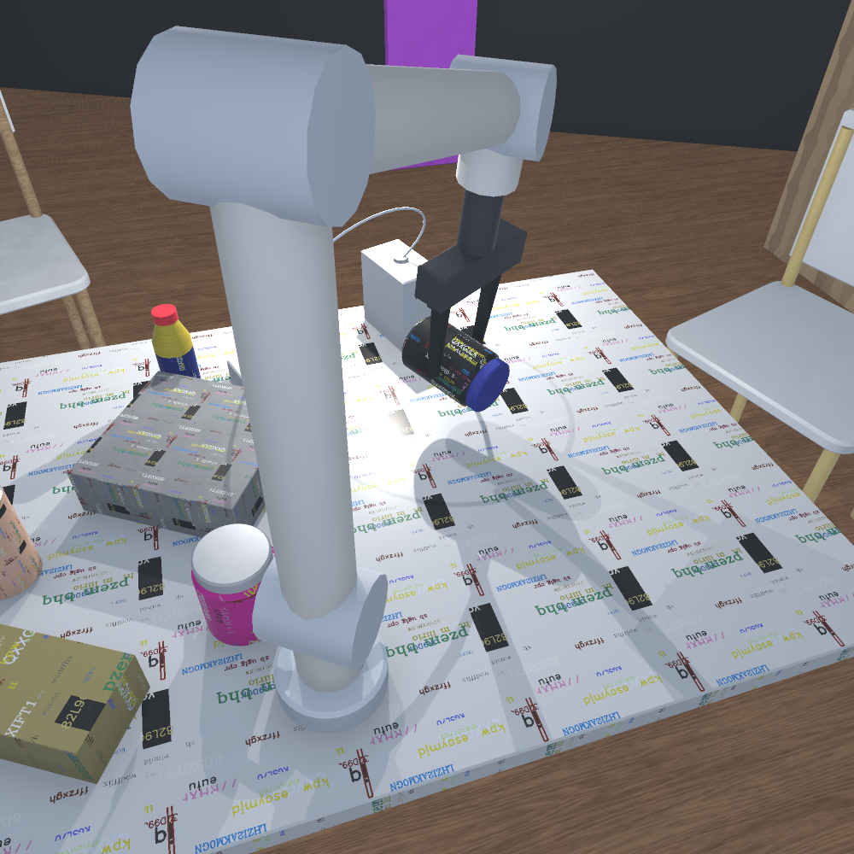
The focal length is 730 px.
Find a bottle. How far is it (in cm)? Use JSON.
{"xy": [172, 343], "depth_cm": 91.3}
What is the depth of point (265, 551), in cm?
67.4
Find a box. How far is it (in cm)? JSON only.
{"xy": [175, 459], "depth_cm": 81.5}
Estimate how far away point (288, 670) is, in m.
0.66
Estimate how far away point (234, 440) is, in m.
0.84
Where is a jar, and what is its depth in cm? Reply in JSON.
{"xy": [231, 579], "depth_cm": 65.0}
